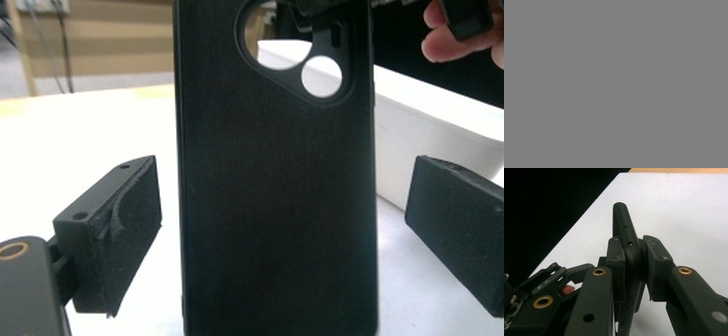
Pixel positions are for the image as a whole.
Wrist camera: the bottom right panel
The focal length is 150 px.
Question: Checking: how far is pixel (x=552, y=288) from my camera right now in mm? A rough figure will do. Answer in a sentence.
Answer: The depth is 183 mm.

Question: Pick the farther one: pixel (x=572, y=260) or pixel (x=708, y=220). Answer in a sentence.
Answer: That's pixel (x=572, y=260).

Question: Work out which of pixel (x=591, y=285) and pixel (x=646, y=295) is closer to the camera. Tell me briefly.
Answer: Should be pixel (x=591, y=285).

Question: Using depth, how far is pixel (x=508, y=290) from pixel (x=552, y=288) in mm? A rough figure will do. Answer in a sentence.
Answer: I'd say 50 mm.

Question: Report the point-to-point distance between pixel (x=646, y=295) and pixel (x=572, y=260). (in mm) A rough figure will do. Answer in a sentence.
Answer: I'd say 233 mm.

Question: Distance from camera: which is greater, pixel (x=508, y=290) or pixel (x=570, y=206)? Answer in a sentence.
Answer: Pixel (x=570, y=206) sits farther back.

